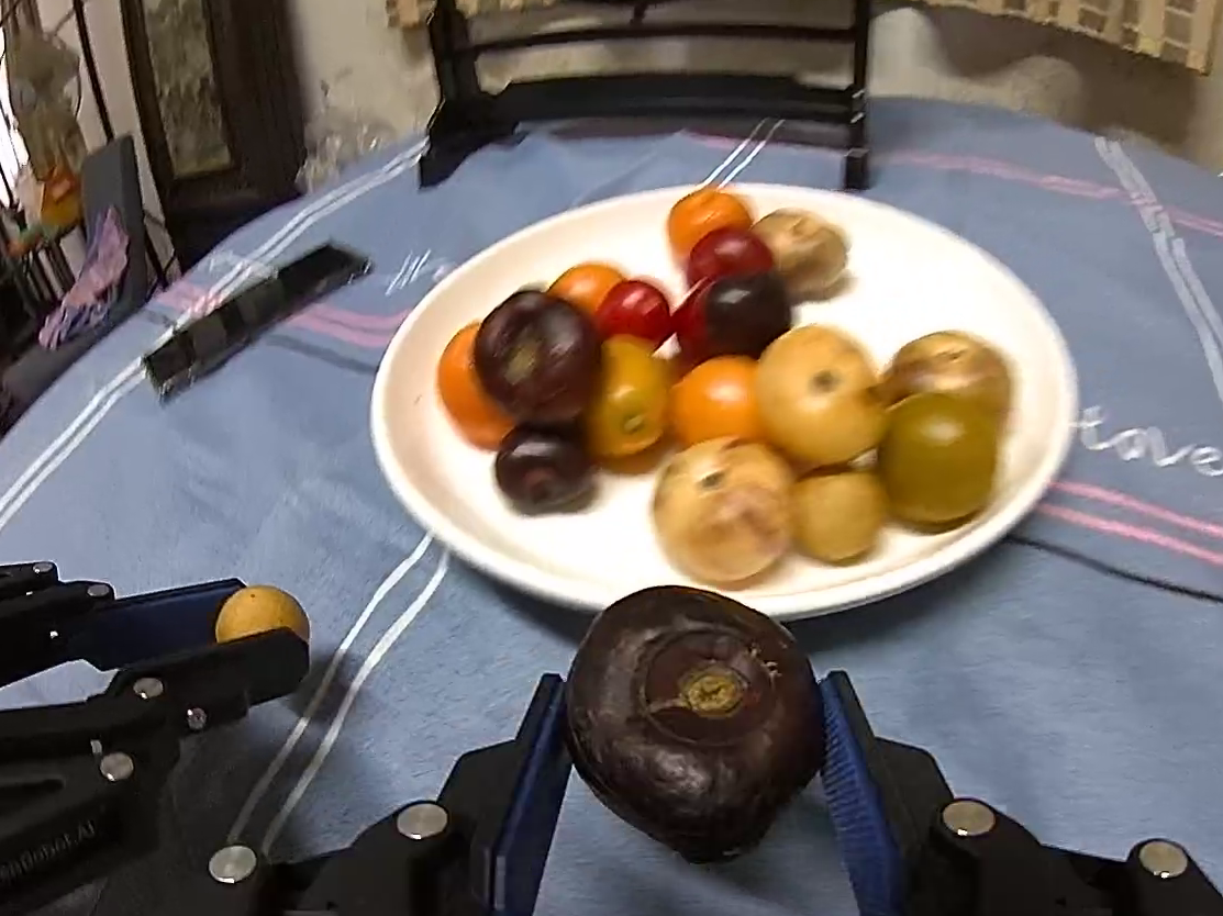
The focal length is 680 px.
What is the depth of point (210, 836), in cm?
14.2
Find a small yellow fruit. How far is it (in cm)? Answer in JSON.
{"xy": [258, 609], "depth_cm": 14.5}
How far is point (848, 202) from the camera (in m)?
0.30
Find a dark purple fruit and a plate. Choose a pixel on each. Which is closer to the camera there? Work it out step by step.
Dark purple fruit: at (540, 465), depth ≈ 19.8 cm
Plate: at (918, 281), depth ≈ 28.0 cm
Depths: 19.8 < 28.0
Closer to the camera: dark purple fruit
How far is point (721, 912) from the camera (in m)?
0.13
